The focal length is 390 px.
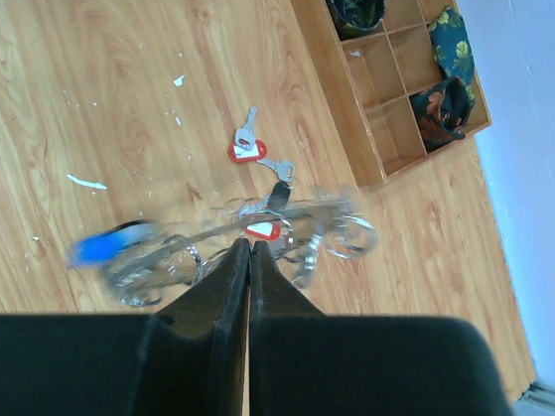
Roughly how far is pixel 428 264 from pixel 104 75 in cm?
49.0

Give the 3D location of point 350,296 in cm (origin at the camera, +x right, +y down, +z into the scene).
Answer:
(9.3, 11.1, 49.3)

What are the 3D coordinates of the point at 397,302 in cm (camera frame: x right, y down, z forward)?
(16.5, 12.9, 53.7)

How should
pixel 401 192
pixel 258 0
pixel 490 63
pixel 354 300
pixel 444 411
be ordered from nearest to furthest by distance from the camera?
pixel 444 411
pixel 258 0
pixel 354 300
pixel 401 192
pixel 490 63

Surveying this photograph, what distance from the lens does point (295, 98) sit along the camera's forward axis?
46.5 centimetres

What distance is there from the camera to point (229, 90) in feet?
1.38

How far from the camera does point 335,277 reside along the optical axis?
48.1 centimetres

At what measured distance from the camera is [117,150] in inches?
13.98

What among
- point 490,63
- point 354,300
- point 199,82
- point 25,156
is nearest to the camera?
point 25,156

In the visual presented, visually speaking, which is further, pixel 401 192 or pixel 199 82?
pixel 401 192

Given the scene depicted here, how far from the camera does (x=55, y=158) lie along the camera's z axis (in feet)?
1.07

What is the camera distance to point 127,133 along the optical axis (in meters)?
0.36

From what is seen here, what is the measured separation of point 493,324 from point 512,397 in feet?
0.45

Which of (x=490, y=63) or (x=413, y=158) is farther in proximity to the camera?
(x=490, y=63)

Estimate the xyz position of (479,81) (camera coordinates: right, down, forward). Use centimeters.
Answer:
(30.7, -19.2, 58.7)

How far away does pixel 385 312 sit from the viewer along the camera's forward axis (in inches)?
20.64

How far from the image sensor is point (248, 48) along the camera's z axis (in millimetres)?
435

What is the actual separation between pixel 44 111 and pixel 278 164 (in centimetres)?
23.9

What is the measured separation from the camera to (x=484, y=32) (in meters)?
0.61

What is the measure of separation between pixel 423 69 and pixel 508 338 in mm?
481

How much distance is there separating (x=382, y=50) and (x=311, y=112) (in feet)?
0.43

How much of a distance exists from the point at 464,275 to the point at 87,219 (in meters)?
0.55
